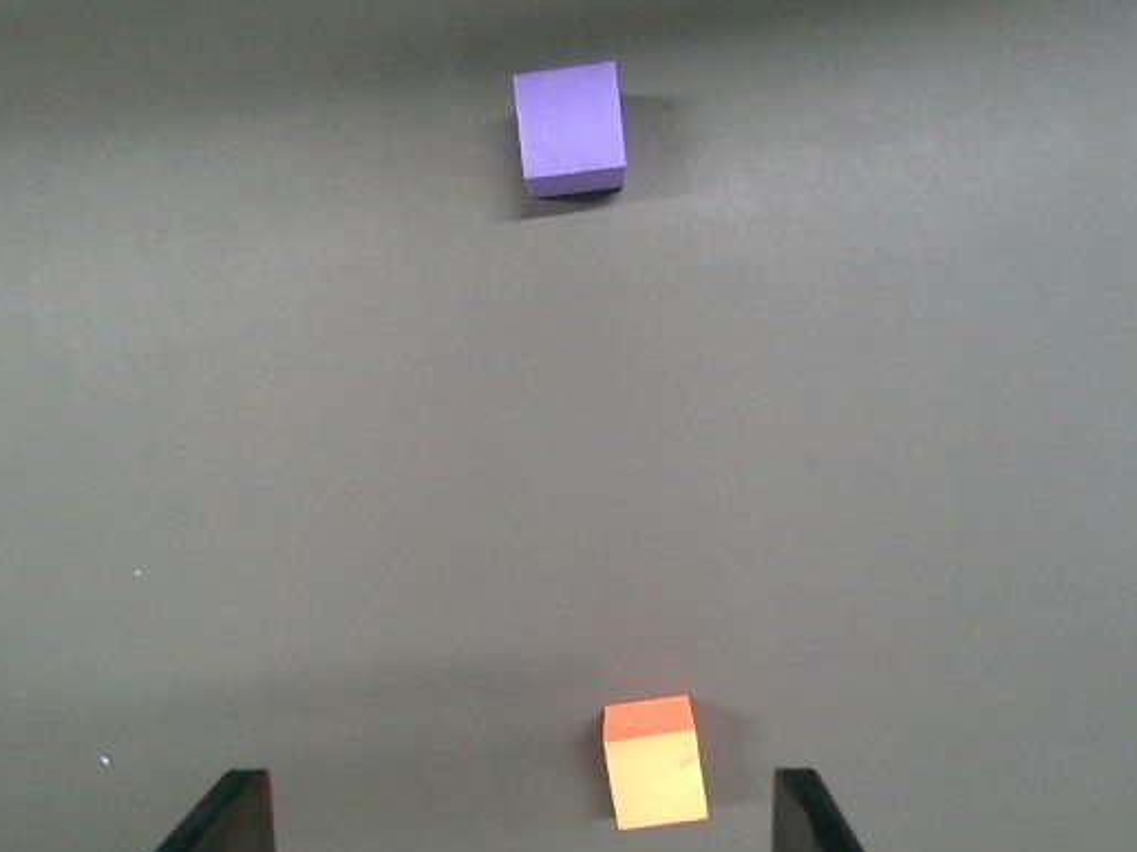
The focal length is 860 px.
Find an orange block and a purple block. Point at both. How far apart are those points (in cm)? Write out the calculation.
Orange block: at (652, 738), depth ≈ 57.6 cm
Purple block: at (568, 107), depth ≈ 51.4 cm
Offset in the image plane ≈ 40.2 cm
Depth offset = 57.6 − 51.4 = 6.2 cm
Straight-line distance = √(offset in the image plane² + depth offset²) = √(40.2² + 6.2²) = 40.7 cm
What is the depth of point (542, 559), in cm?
60.7
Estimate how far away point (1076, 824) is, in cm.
61.7
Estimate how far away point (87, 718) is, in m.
0.647
